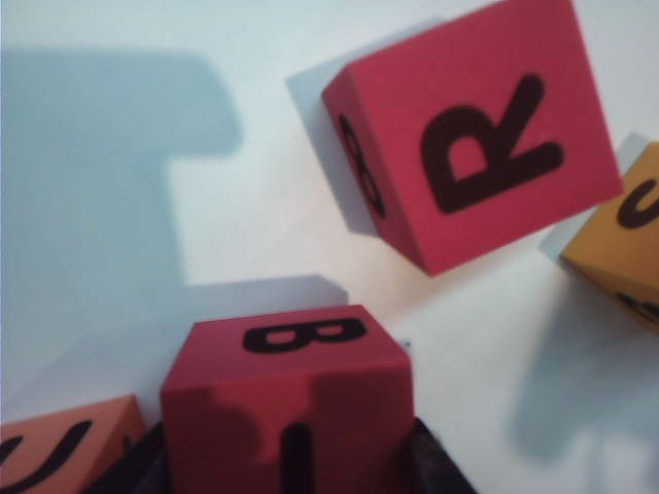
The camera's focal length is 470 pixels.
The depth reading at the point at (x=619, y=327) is 17.5 cm.
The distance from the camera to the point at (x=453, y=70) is 9.8 cm.
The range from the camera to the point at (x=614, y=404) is 18.2 cm.
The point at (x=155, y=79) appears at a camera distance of 13.7 cm.
